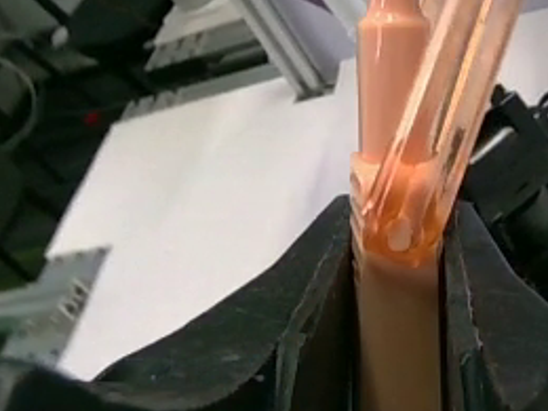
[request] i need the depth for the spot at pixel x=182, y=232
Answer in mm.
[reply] Looks like 871 mm.
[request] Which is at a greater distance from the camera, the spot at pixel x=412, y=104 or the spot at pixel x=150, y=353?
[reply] The spot at pixel x=412, y=104 is further away.
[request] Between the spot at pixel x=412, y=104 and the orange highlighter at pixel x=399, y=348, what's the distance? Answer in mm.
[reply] They're about 33 mm apart.
